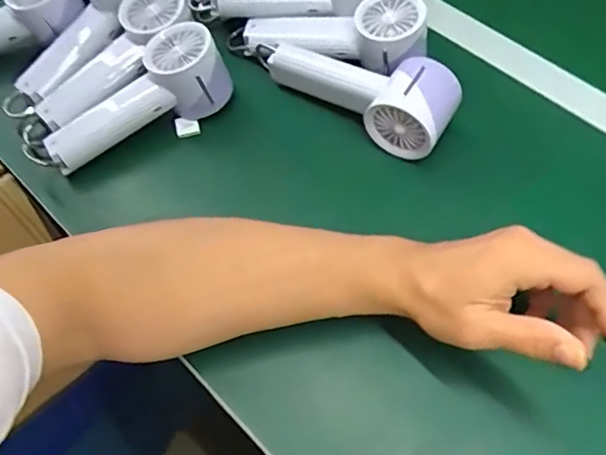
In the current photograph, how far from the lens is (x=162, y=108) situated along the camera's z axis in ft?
1.68

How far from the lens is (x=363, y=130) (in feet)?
1.71

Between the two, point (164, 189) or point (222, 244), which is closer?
point (222, 244)

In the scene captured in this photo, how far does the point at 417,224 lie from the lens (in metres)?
0.55

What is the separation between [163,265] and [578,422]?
32.0cm

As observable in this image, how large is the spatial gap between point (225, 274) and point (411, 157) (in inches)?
8.36

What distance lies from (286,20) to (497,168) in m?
0.25

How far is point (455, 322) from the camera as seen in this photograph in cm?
35.4

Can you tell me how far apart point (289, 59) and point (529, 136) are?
223mm

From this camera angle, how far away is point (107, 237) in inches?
15.80

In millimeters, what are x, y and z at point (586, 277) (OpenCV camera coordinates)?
(172, 30, 348)

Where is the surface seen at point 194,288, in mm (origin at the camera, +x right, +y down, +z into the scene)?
(-75, 42, 394)

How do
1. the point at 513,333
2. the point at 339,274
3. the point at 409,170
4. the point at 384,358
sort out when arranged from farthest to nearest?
1. the point at 409,170
2. the point at 384,358
3. the point at 339,274
4. the point at 513,333

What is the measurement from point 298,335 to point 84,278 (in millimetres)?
154

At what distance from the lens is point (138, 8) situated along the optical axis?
1.726ft

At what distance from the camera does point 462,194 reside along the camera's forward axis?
52.3 cm

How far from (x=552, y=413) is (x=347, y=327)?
0.536 ft

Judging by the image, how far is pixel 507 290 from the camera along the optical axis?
352 mm

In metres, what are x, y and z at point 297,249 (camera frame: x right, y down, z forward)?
(-0.004, 0.015, 0.386)

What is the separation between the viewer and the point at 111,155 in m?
0.52

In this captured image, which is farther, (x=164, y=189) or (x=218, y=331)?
(x=164, y=189)

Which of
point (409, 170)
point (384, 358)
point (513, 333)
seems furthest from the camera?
point (409, 170)

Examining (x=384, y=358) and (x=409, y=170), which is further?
(x=409, y=170)
